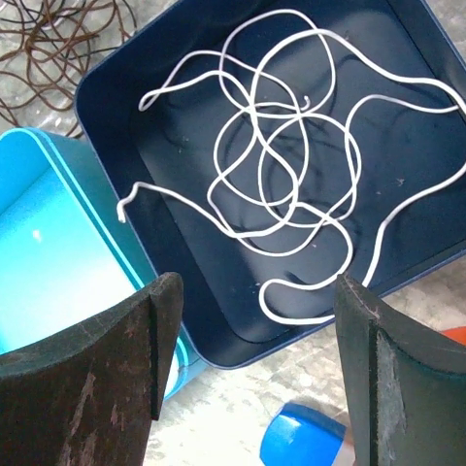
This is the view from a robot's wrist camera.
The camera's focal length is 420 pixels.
Please estimate how far the navy tray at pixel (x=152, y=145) lies ahead of the gripper tips along its pointing axis. Round it. -> 15cm.
Operator check: the navy tray left or right of TCP? -> Left.
